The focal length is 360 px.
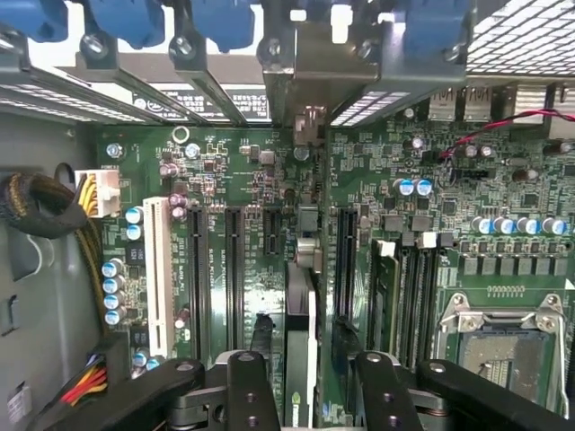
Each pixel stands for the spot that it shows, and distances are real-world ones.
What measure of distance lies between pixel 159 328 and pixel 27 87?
0.441ft

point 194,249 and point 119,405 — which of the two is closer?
point 119,405

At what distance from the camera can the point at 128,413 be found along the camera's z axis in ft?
0.251

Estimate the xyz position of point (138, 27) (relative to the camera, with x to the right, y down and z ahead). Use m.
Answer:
(-0.030, -0.039, 0.070)

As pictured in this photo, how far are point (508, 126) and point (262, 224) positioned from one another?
0.137 m

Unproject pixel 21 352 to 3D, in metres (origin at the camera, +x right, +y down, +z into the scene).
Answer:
(-0.111, 0.056, 0.147)

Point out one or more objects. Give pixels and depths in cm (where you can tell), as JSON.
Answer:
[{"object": "gpu", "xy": [303, 342]}, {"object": "motherboard", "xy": [243, 180], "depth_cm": 19.3}]

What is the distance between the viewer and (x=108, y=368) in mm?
184

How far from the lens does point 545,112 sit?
155 mm

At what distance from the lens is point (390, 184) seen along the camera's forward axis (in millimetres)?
194

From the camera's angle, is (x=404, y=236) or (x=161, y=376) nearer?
(x=161, y=376)

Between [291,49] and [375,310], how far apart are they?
0.160 meters

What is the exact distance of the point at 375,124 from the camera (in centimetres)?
18.9

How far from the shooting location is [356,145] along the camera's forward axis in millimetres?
191

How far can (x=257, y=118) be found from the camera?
0.174 m

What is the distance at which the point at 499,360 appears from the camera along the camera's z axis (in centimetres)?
20.9

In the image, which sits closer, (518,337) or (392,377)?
(392,377)

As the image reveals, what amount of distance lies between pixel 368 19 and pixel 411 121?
118 millimetres
